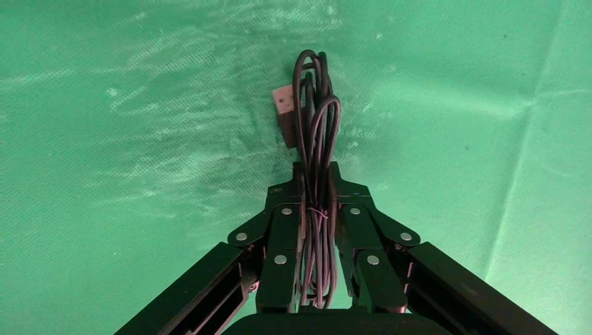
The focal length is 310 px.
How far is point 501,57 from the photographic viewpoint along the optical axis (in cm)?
17.3

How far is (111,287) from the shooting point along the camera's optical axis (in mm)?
153

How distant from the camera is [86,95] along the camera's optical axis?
13.1 cm

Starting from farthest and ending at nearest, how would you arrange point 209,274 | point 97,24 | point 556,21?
point 556,21 > point 97,24 > point 209,274

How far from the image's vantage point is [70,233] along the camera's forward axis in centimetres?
14.2

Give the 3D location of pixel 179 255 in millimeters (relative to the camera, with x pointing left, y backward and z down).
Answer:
(62, -157, 44)

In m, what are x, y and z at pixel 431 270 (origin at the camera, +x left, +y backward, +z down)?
(-0.038, -0.085, 0.028)

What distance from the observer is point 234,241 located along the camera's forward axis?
0.10 m

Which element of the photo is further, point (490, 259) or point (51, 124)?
point (490, 259)

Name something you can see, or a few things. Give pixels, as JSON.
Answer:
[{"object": "mouse cable", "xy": [315, 132]}]

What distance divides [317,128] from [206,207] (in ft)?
0.23

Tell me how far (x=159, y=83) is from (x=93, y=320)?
4.92 inches

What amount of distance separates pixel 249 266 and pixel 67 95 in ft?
0.36

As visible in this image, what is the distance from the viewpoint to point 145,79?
135 millimetres

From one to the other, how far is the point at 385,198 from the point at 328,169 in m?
0.05

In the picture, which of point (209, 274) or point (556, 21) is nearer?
point (209, 274)

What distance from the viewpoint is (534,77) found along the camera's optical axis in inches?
7.16

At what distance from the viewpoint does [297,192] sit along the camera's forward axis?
0.418 feet
